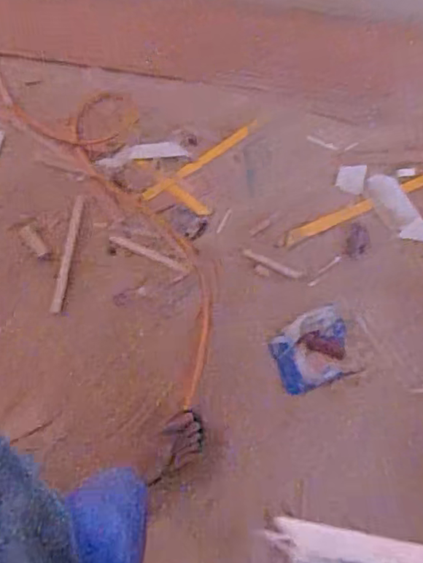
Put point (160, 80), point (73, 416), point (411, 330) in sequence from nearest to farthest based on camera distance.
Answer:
point (73, 416), point (411, 330), point (160, 80)

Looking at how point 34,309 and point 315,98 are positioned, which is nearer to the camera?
point 34,309

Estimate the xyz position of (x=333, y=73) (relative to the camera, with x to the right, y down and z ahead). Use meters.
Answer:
(0.414, -0.714, 1.784)

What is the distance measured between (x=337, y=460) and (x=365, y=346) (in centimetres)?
29.6

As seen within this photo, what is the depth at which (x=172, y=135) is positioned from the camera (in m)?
1.686

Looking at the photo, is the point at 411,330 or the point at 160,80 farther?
the point at 160,80

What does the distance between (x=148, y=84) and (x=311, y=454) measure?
120.0cm

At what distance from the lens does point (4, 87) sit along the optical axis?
5.507 ft

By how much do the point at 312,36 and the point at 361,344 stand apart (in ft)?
3.386

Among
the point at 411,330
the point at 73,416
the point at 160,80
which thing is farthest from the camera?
the point at 160,80

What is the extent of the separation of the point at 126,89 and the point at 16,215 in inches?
21.27

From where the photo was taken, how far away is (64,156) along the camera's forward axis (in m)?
1.645

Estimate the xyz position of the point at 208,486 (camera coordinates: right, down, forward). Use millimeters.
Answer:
(-16, 494, 1474)

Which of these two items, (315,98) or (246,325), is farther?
(315,98)

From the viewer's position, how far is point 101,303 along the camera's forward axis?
1561 millimetres

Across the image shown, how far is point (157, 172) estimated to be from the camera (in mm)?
1644

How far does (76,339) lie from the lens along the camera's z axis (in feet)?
4.979

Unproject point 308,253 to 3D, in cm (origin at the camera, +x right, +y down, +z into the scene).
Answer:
(27.8, -9.4, 162.9)

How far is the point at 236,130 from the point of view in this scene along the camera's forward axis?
1727 millimetres

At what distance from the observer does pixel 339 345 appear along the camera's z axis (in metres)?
1.558

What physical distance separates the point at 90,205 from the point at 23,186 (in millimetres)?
222

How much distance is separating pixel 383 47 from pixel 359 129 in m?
0.304

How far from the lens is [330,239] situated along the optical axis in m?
1.639
